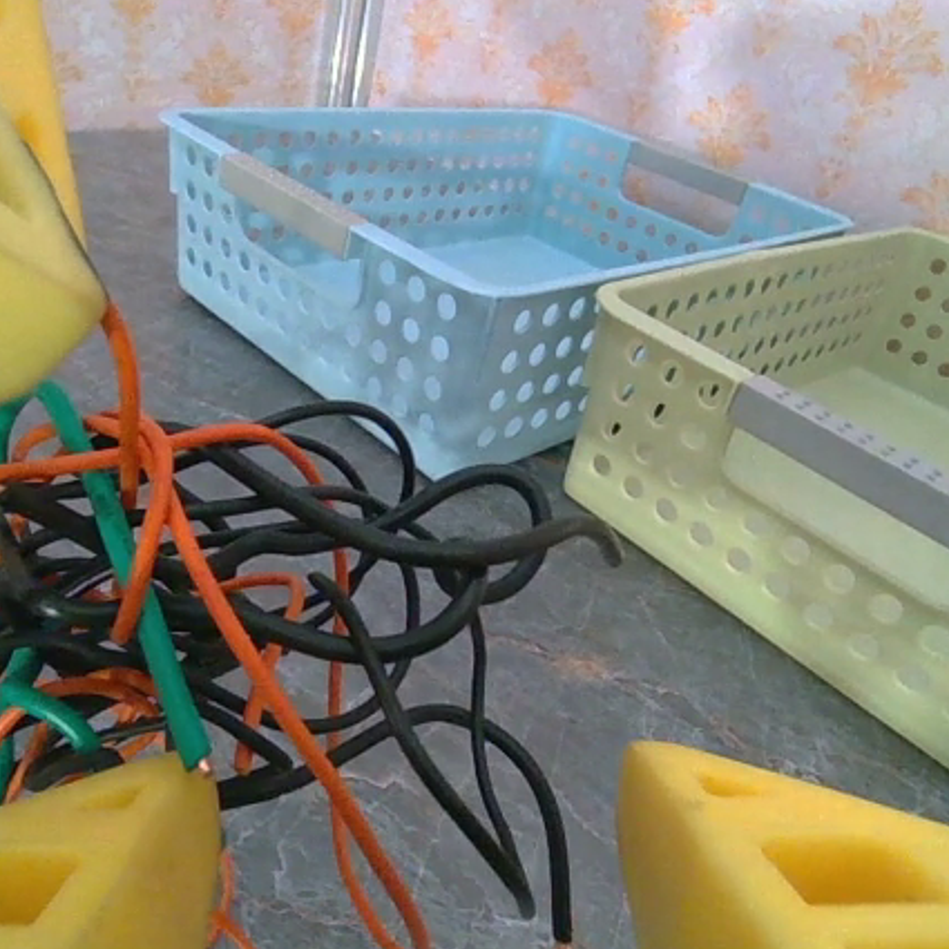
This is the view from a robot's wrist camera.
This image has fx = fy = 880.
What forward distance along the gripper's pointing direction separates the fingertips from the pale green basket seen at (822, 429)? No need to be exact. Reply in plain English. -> Moving straight along its axis, the tool tip reaches the level of the pale green basket seen at (822, 429) after 15 centimetres.
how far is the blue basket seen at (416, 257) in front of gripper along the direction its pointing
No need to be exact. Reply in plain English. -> The approach-axis offset between the TCP and the blue basket seen at (416, 257) is 21 centimetres.
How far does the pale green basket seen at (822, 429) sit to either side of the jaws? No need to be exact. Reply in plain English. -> The horizontal offset in the image from the tool tip to the pale green basket seen at (822, 429) is 11 centimetres to the right.
